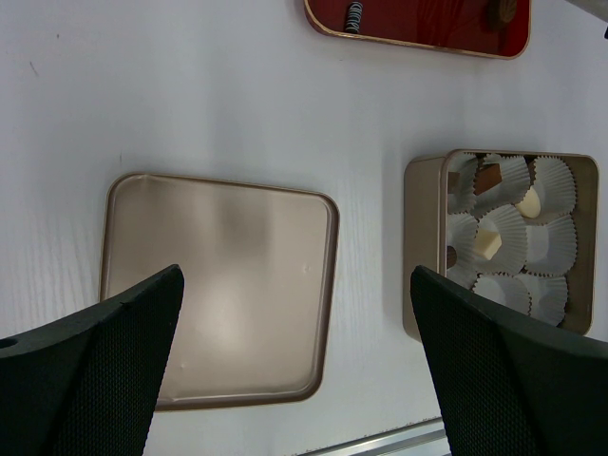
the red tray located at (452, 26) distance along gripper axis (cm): 30.1
